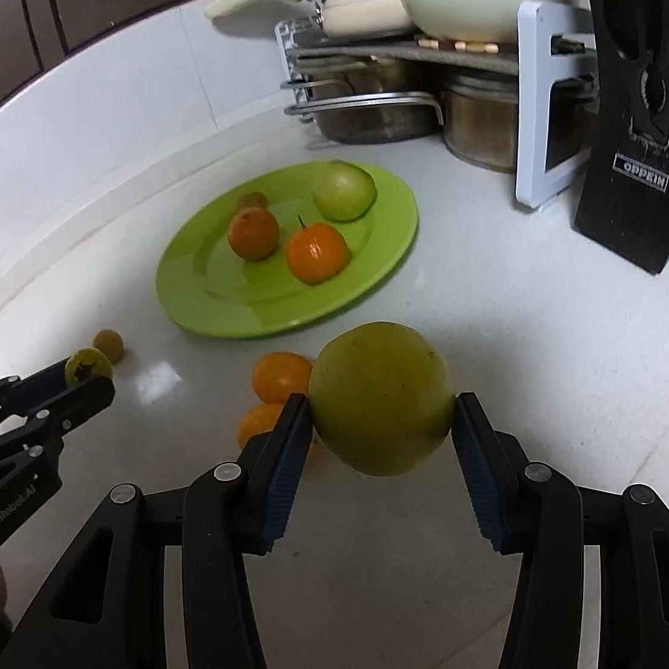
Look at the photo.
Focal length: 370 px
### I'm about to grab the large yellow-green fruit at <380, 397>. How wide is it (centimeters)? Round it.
Roughly 5cm.

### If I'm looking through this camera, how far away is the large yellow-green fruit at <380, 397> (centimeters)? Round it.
Roughly 10cm.

